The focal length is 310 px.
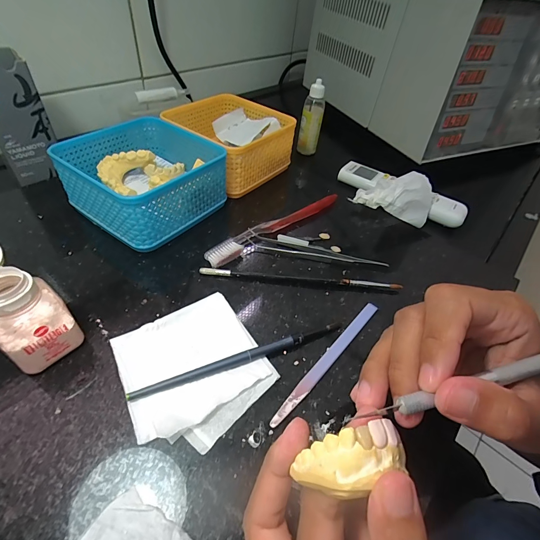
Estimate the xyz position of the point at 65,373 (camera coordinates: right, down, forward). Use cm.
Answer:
(-14.2, 7.2, 21.5)

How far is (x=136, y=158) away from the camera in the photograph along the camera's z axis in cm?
34.7

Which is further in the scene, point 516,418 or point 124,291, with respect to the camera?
point 124,291

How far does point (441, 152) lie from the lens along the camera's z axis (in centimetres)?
48.5

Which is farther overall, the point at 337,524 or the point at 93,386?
the point at 93,386

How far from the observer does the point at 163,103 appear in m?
0.47

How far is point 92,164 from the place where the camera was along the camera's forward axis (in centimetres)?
33.7

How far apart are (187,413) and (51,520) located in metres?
0.08

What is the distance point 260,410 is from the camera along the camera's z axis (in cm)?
21.1

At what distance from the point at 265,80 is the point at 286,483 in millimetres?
765

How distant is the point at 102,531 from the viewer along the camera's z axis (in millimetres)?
161

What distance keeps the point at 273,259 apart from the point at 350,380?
137mm

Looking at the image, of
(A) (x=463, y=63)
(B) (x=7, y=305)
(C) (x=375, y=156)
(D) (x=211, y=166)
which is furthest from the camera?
(C) (x=375, y=156)

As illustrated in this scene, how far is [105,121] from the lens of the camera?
17.81 inches

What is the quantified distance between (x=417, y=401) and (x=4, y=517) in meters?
0.22

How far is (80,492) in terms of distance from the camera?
0.562 ft

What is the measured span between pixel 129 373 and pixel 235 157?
239mm

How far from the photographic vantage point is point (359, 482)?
120 millimetres

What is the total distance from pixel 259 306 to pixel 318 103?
36.1 cm

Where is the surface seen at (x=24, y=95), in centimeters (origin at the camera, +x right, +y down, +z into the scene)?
(-24.6, -17.5, 31.1)

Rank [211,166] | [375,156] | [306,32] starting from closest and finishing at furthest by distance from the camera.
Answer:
[211,166], [375,156], [306,32]

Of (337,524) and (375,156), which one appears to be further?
(375,156)

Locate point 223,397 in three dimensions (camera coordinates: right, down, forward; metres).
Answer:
(-0.031, 0.085, 0.206)
